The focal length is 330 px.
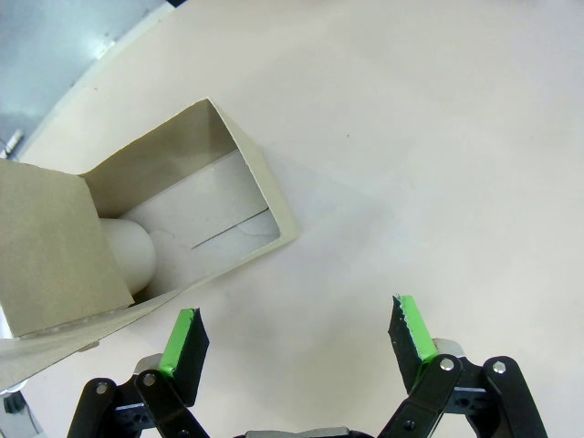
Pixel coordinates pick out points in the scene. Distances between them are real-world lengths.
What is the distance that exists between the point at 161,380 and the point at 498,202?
24.9cm

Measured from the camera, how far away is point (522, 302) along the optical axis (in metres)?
0.214

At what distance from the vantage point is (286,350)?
239 millimetres

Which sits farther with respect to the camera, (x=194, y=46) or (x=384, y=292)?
(x=194, y=46)

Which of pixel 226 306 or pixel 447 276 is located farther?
pixel 226 306

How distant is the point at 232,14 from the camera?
0.865 ft

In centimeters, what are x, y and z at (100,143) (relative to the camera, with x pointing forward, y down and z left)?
(27.3, -7.6, 18.2)

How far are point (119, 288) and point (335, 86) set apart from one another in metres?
0.210

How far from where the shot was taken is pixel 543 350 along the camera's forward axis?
8.13 inches

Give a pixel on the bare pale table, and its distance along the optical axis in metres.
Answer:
(438, 137), 0.232 metres

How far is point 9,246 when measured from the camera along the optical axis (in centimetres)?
9.5

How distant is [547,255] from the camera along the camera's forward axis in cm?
21.2

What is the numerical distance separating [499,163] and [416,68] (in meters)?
0.102

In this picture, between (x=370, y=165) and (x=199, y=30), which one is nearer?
(x=370, y=165)

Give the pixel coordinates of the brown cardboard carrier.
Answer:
(257, 182)

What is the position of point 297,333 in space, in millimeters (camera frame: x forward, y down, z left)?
(238, 82, -4)

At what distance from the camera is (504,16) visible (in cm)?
22.6

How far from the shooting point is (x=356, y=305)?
0.234 m

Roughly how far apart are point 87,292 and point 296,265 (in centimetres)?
14.8
